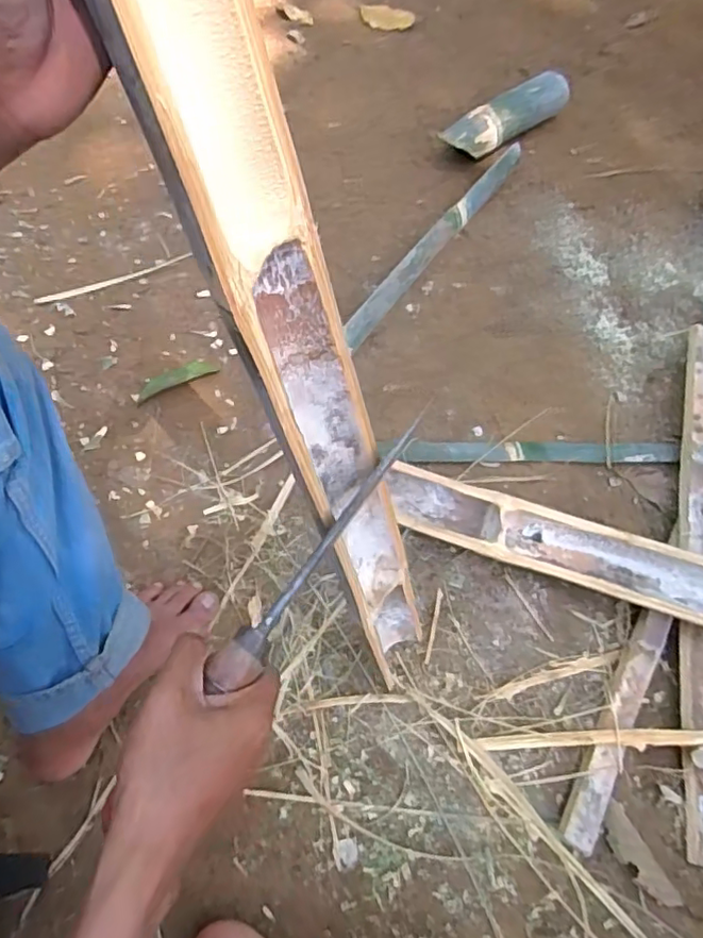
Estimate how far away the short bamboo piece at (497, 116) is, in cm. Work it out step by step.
Opposite edges: (449, 147), (568, 80)
Real span: about 24.8 cm
Span in the image = sqrt((568 - 449)^2 + (147 - 80)^2) = 137 px
Focal length: about 630 px
Distance = focal length * real span / span in the image = 630 * 24.8 / 137 = 114.0 cm
